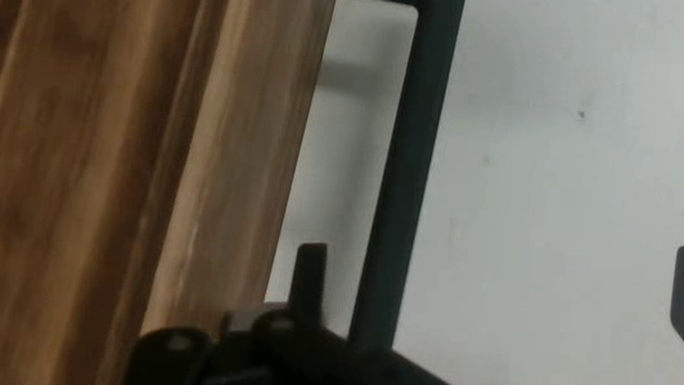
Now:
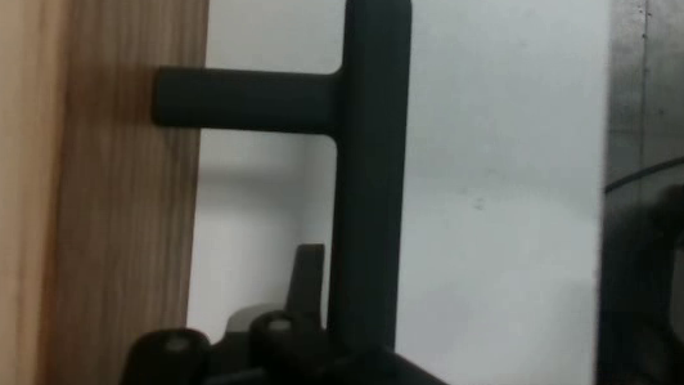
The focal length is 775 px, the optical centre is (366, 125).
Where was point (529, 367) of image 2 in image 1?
out of view
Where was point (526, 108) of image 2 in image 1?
out of view
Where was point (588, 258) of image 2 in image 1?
out of view
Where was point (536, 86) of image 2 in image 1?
out of view
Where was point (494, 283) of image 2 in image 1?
out of view
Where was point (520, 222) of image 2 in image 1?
out of view
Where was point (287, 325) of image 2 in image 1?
on the gripper
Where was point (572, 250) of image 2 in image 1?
out of view
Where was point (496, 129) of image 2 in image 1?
out of view
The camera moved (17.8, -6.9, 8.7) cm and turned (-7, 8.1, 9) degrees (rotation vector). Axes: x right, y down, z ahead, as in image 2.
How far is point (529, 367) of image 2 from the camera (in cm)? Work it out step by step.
Match in image 1: out of view, so can't triangulate
Estimated depth ≈ 24.1 cm
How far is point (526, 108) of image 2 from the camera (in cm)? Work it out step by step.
Match in image 1: out of view, so can't triangulate
Estimated depth ≈ 24.7 cm
